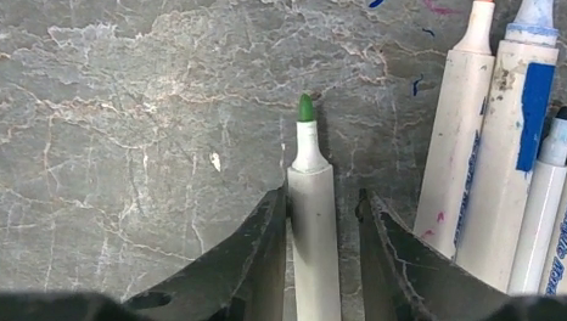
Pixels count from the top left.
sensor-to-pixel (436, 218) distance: 141 millimeters
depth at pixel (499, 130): 131 millimeters
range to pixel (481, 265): 140 millimeters
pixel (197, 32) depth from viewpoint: 148 millimeters
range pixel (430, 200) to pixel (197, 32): 80 millimeters
